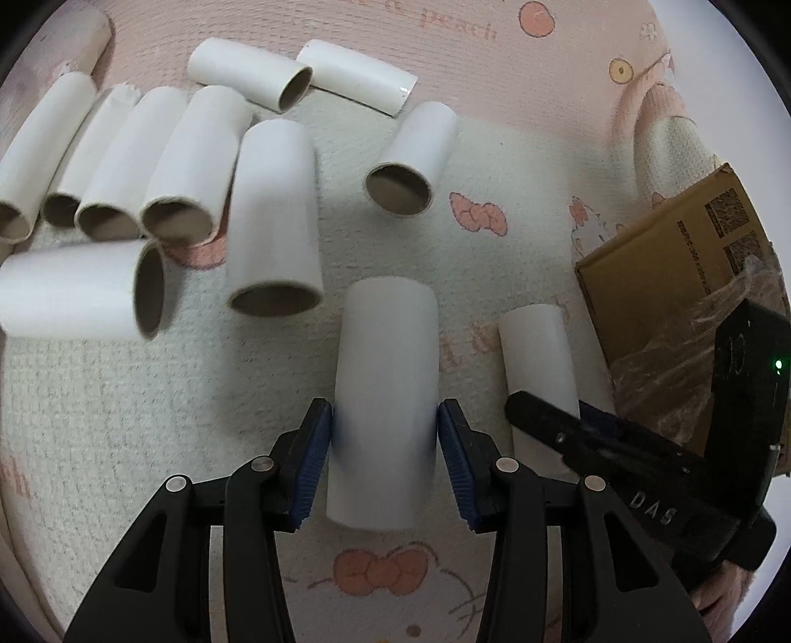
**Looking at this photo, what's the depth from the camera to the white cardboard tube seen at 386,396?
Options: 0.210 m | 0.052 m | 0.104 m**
0.104 m

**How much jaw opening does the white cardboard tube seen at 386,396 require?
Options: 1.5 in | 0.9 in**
1.5 in

